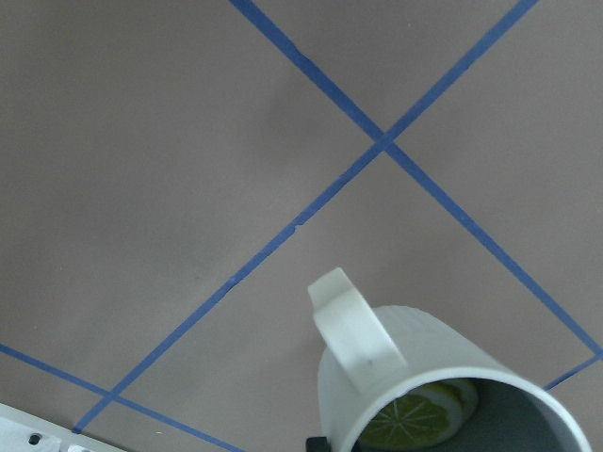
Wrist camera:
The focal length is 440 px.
Weighing point x=192, y=314 against the cup at x=424, y=347 for camera distance, the nearer is the cup at x=424, y=347.
The distance from point x=186, y=388 to point x=192, y=314 is eleven centimetres.
Of the two, point x=186, y=388 and the lemon at x=415, y=418, the farther is point x=186, y=388.
When point x=491, y=393 and point x=405, y=202 are compared by distance to the camera, the closer is point x=491, y=393.
